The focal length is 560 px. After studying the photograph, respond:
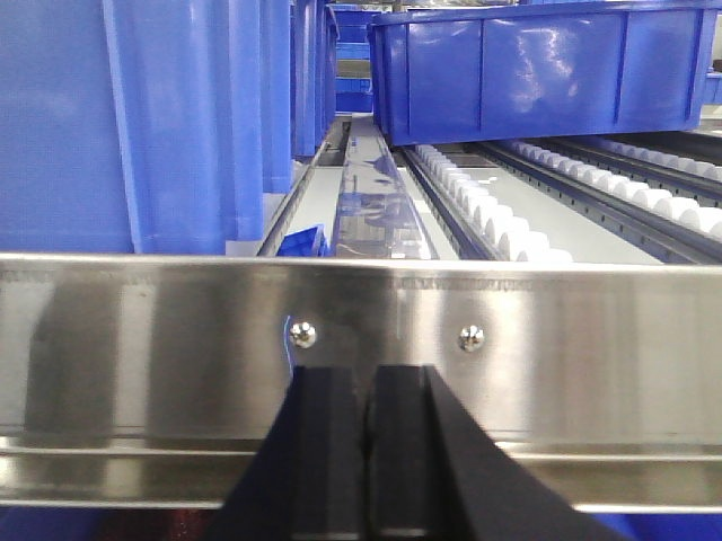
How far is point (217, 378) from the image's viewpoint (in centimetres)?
20.1

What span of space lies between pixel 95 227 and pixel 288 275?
7.6cm

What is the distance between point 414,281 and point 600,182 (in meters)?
0.396

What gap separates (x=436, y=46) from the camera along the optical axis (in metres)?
0.752

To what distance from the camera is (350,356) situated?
0.201 metres

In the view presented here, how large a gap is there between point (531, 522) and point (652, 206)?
1.420ft

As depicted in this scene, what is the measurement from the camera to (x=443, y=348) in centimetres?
20.1

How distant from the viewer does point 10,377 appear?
0.202 m

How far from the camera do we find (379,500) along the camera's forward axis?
75 millimetres

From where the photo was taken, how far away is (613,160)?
2.492 feet

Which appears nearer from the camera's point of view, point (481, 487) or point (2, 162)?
point (481, 487)

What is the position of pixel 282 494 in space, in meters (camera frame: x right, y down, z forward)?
(-0.010, 0.032, 0.073)

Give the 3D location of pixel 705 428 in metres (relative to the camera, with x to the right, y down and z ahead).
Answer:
(0.126, 0.065, 0.205)

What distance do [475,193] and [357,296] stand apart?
25.6 centimetres

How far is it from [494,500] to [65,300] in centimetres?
16.9

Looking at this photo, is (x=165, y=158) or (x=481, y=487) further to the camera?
(x=165, y=158)

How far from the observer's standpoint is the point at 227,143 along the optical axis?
0.686 ft

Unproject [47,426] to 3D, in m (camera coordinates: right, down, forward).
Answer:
(-0.111, 0.062, 0.200)

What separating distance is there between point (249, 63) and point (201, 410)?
0.130m

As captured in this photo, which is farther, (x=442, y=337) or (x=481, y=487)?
(x=442, y=337)

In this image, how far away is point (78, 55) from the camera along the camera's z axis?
7.21 inches
